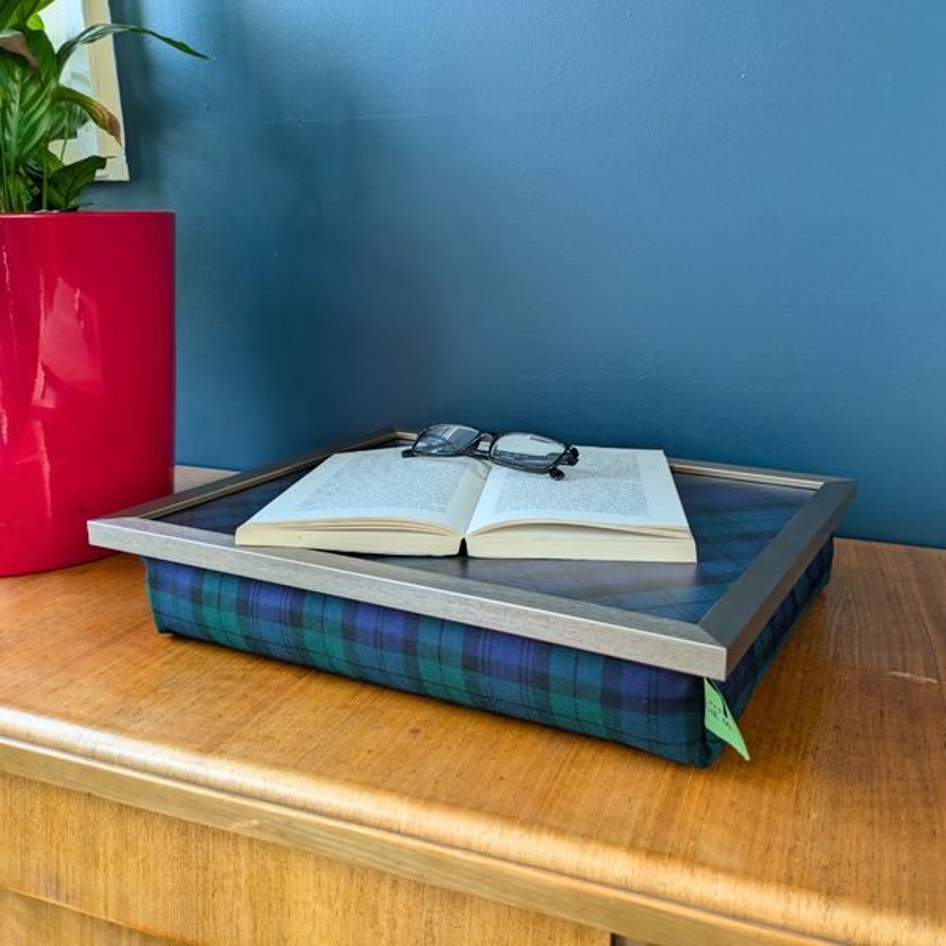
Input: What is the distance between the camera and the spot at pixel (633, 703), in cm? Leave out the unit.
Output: 69.4
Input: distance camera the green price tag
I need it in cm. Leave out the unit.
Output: 67.3
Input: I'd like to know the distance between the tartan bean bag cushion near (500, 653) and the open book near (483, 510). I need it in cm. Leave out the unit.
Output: 12.4
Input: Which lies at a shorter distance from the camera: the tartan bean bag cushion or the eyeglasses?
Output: tartan bean bag cushion
